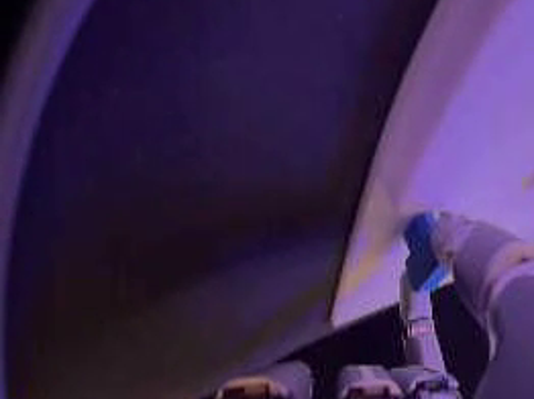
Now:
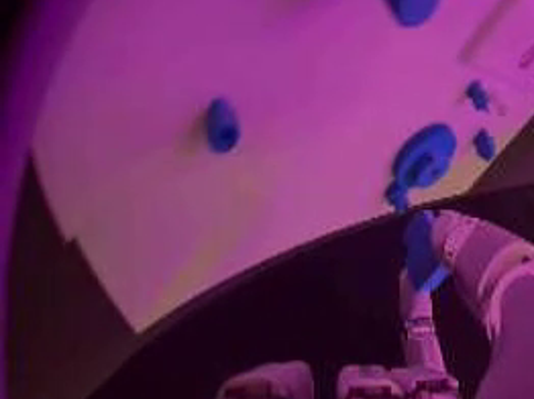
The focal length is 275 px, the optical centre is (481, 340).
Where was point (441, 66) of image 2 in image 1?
out of view
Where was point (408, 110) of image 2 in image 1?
out of view
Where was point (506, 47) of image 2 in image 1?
out of view
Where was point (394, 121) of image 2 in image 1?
out of view
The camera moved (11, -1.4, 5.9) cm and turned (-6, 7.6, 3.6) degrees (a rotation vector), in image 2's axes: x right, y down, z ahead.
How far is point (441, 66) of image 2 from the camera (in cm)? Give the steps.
Match in image 1: out of view, so can't triangulate
Depth by eye ≈ 14.1 cm
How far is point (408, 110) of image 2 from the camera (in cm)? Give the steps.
Match in image 1: out of view, so can't triangulate
Depth by eye ≈ 16.2 cm
